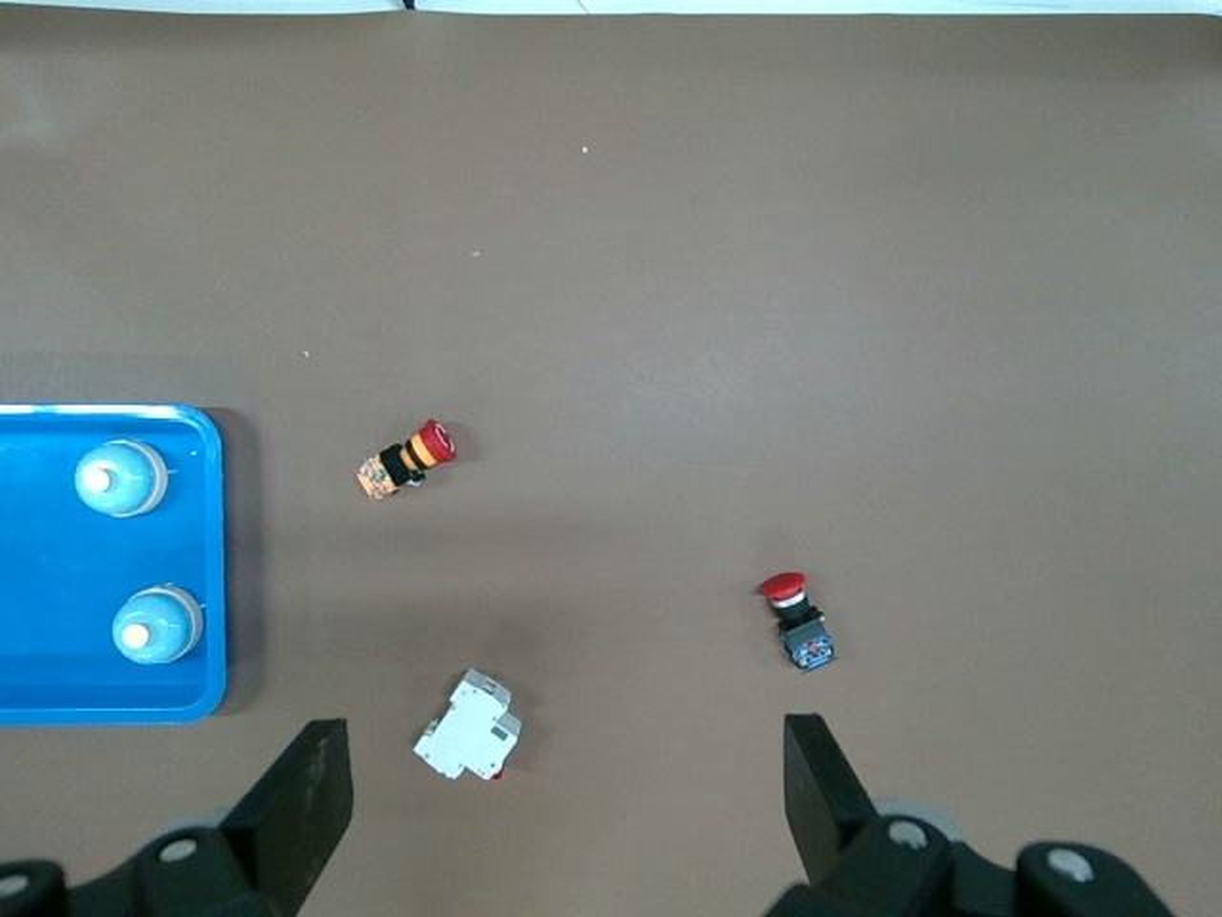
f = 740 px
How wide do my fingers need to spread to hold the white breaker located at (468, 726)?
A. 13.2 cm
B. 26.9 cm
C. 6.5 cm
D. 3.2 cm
C
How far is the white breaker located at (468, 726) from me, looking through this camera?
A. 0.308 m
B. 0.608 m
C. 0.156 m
B
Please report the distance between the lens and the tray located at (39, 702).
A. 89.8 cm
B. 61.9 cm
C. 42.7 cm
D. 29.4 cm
B
